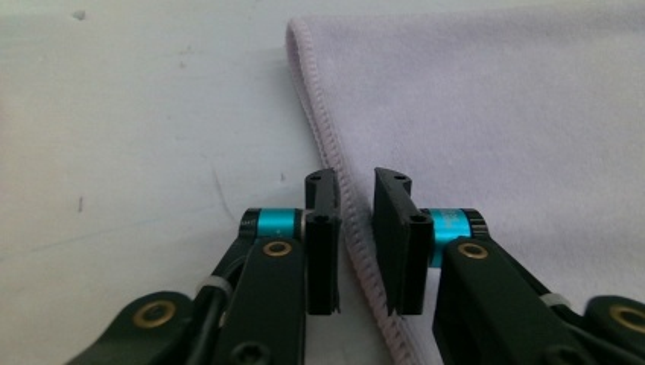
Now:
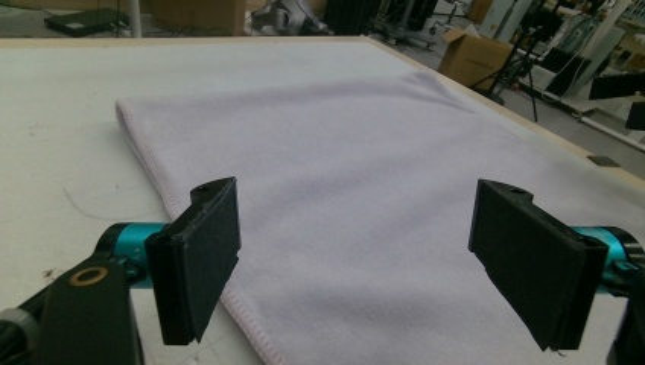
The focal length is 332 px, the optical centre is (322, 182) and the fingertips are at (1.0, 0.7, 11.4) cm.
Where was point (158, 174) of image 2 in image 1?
[337, 163]
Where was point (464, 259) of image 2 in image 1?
out of view
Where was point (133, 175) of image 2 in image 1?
[303, 157]
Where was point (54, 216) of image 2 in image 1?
[198, 222]
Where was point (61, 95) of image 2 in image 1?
[220, 0]
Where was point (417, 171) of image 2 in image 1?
out of view
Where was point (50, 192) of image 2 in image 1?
[197, 175]
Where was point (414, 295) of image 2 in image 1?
out of view
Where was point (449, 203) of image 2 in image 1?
out of view
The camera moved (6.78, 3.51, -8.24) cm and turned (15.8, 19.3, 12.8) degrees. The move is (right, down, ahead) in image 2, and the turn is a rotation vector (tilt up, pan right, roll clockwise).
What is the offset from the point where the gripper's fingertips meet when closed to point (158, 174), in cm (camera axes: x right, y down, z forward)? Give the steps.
Same point in image 1: (337, 163)
Lens distortion: small
With the camera's turn undone = (337, 163) rotated by (-15.8, -19.3, -12.8) degrees = (227, 267)
Parallax in y = 267 - 174 = 93 px
Pixels from centre = 267 - 182 = 85 px
Depth = (focal length * move down - pixels from centre * move ahead) / parallax = (332 * 3.51 - 85 * (-8.24)) / 93 = (1165.32 - (-700.4)) / 93 = 1865.72 / 93 = 20.1 cm
Right of the camera = (x - centre x) * depth / focal length = (158 - 322) * 20.1 / 332 = -9.9 cm
Down from the camera = (y - centre y) * depth / focal length = (174 - 182) * 20.1 / 332 = -0.5 cm
Offset = (right, down, depth) - fingertips = (-9.9, -0.5, 20.1) - (1.0, 0.7, 11.4) = (-10.9, -1.2, 8.7) cm
Between the fingers? no
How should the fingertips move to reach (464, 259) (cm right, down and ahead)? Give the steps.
Same point in image 1: out of view, so can't triangulate
Estimated depth ~ 21.1 cm
Right of the camera = (x - centre x) * depth / focal length = (464 - 322) * 21.1 / 332 = 9.0 cm
Down from the camera = (y - centre y) * depth / focal length = (259 - 182) * 21.1 / 332 = 4.9 cm
Offset = (right, down, depth) - fingertips = (9.0, 4.9, 21.1) - (1.0, 0.7, 11.4) = (8.0, 4.2, 9.7) cm
Between the fingers? no
